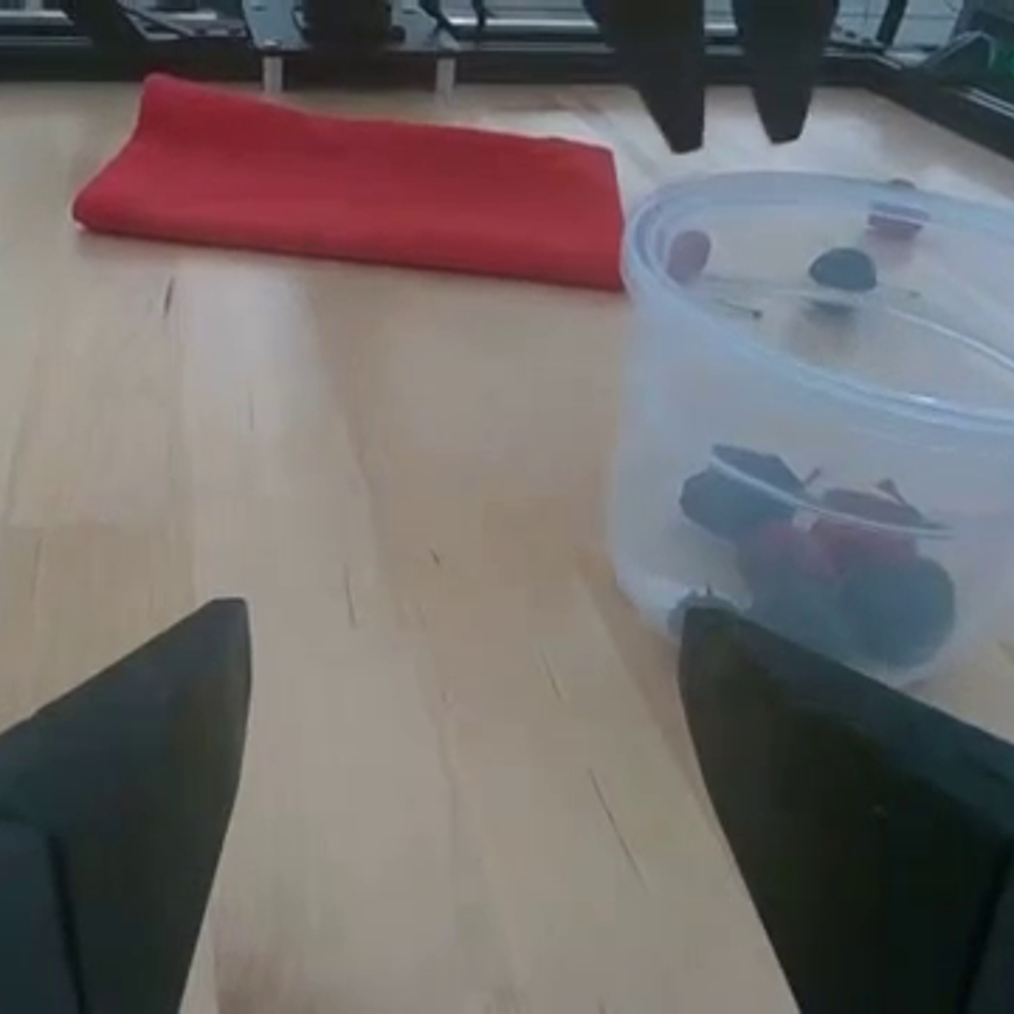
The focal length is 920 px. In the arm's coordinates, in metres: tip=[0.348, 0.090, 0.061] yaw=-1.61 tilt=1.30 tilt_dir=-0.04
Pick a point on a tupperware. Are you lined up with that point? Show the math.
Tupperware: at (899, 423)
Where the gripper would land if it went straight down: (447, 986)
Gap right in the image ≈ 0.074 m
Gap up in the image ≈ 0.054 m
Image right, in the arm's axes = (cos(yaw), sin(yaw)) = (cos(-1.61), sin(-1.61)) = (-0.039, -0.999)
Image up, in the arm's axes = (-sin(yaw), cos(yaw)) = (0.999, -0.039)
Move = gap right × image right + gap up × image up = 0.074 × (-0.039, -0.999) + 0.054 × (0.999, -0.039) = (0.051, -0.076) m
New position = tip + move = (0.348, 0.090) + (0.051, -0.076) = (0.399, 0.014) m
Distance to move = √(0.051² + (-0.076)²) = 0.092 m
Lined up (within 0.02 m)? 0.092 ≥ 0.02, so no
